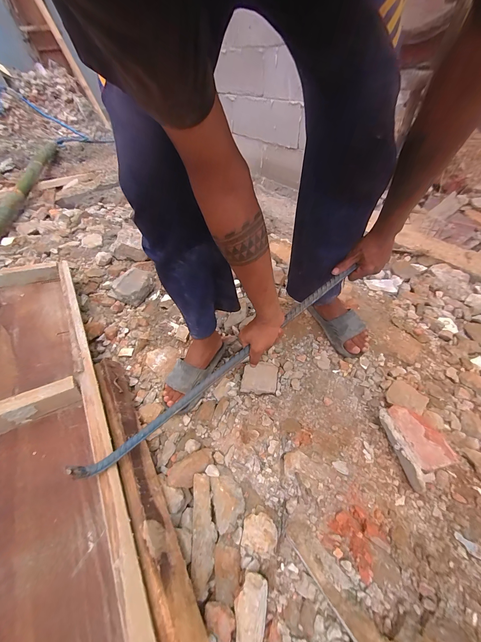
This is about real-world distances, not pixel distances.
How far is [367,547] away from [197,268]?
0.583 metres

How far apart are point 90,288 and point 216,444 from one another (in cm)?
81.9

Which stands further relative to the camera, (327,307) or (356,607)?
(327,307)

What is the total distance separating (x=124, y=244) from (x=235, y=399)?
85.8 cm

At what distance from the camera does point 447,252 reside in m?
1.084

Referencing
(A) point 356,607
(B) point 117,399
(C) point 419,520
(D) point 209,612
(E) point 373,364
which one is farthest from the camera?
(E) point 373,364

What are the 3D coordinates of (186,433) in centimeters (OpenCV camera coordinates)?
(-13.0, 26.8, 60.8)

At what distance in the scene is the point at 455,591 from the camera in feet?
1.287

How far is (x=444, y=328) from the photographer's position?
32.65 inches

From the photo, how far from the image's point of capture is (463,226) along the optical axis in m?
1.384

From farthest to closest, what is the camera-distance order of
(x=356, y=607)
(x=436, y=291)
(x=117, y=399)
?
(x=436, y=291), (x=117, y=399), (x=356, y=607)

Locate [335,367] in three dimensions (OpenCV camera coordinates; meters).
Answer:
(0.265, 0.129, 0.714)

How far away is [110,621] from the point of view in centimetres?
38.2

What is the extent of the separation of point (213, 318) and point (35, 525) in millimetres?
508

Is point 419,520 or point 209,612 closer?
point 209,612

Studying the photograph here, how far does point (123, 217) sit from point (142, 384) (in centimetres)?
111.8

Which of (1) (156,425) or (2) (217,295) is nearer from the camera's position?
(1) (156,425)

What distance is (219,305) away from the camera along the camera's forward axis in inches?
25.20

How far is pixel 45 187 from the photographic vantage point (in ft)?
5.453

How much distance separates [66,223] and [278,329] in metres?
1.362

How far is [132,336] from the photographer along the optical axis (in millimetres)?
846

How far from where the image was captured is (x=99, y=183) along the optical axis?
67.64 inches

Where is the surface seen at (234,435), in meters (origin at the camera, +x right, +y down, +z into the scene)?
(-0.015, 0.262, 0.581)
